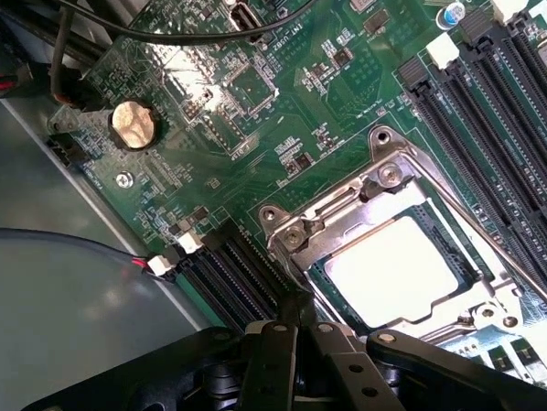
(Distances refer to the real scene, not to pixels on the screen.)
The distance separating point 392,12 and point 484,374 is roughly eleven centimetres.
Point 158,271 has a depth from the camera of sixteen centimetres.
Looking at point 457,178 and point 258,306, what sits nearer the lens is point 457,178.
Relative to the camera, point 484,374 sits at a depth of nine centimetres.
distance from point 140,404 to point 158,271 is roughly eight centimetres
